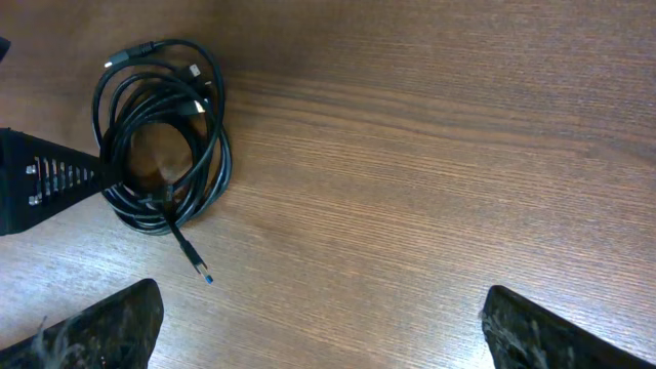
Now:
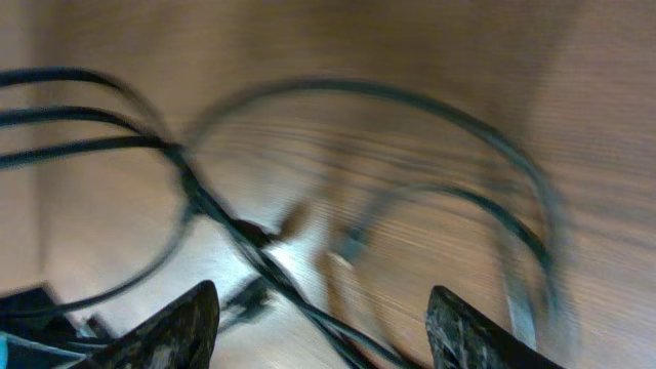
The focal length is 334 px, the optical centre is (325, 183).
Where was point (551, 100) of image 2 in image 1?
[344, 55]
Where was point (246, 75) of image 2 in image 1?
[133, 29]
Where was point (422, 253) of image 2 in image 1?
[273, 154]
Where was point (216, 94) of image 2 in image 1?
[98, 44]
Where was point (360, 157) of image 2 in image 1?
[230, 92]
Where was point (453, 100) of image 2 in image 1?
[293, 54]
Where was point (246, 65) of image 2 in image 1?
[133, 21]
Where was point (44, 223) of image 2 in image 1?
out of view
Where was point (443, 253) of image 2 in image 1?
[286, 151]
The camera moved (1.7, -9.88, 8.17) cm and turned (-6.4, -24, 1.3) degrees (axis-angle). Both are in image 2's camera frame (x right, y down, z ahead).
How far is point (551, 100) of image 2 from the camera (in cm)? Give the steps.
In image 1: (344, 55)
Lens distortion: small
With the camera's turn undone = (344, 55) rotated by (6.4, 24, -1.3) degrees = (499, -12)
Shift in y = -12 - 100 = -112 px
Pixels from centre = -12 - 183 = -195 px
Depth = (focal length × move down - pixels from centre × move ahead) / shift = (334 × (-9.88) - (-195) × 8.17) / (-112) = (-3299.92 - (-1593.15)) / (-112) = -1706.77 / (-112) = 15.2 cm
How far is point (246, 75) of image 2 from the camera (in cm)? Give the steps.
In image 1: (133, 29)
Lens distortion: small
With the camera's turn undone = (133, 29) rotated by (6.4, 24, -1.3) degrees = (282, 8)
Shift in y = 8 - 75 = -67 px
Pixels from centre = 8 - 183 = -175 px
Depth = (focal length × move down - pixels from centre × move ahead) / shift = (334 × (-9.88) - (-175) × 8.17) / (-67) = (-3299.92 - (-1429.75)) / (-67) = -1870.17 / (-67) = 27.9 cm
